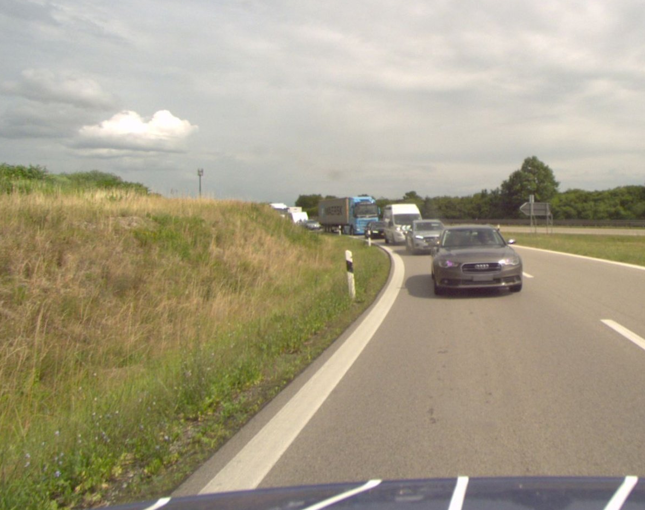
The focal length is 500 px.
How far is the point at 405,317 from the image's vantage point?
883 centimetres

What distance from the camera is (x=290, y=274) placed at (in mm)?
18703

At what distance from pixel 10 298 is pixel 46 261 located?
138cm

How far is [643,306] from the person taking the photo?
26.1ft

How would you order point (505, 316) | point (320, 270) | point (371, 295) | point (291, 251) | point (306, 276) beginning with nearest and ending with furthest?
point (505, 316) < point (371, 295) < point (306, 276) < point (320, 270) < point (291, 251)

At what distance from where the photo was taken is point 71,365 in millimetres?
7802

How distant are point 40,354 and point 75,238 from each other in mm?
4487

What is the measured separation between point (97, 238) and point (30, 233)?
1537mm

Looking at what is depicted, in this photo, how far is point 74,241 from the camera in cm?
1173

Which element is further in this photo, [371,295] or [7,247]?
[371,295]

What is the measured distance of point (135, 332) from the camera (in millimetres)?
9465

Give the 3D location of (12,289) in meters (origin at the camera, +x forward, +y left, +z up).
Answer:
(9.25, 4.38, -0.47)

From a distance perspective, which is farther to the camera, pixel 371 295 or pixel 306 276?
pixel 306 276

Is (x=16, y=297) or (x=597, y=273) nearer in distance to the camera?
(x=16, y=297)

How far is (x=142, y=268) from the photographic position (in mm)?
12039

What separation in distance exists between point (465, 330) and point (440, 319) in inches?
43.1

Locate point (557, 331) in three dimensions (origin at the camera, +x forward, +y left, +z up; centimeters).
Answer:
(676, -346, -115)

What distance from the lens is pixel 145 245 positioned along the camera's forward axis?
13337 mm

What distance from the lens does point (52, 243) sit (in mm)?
11372

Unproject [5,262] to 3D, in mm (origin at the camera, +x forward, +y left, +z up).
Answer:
(9816, 4760, -69)

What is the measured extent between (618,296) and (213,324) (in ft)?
26.4

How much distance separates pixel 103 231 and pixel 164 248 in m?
1.41

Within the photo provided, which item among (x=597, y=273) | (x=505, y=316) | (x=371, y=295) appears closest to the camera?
(x=505, y=316)
